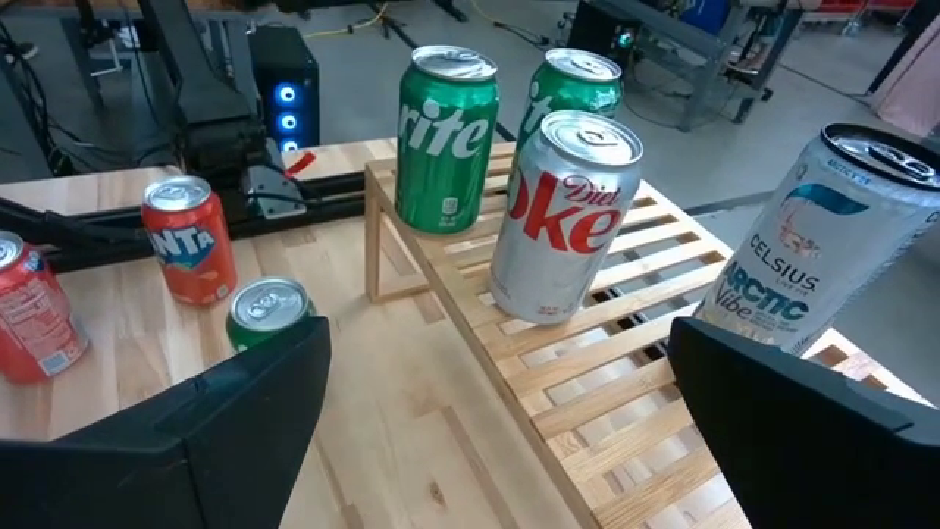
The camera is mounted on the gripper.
nearest to tool tip (the Diet Coke can seen at (576,178) vs the green can seen at (448,112)) = Diet Coke can
end effector tip to the silver can seen at (849,210) distance (centimeters) = 17.5
TCP to the red can seen at (184,218) along tool axis (centimeters) = 30.7
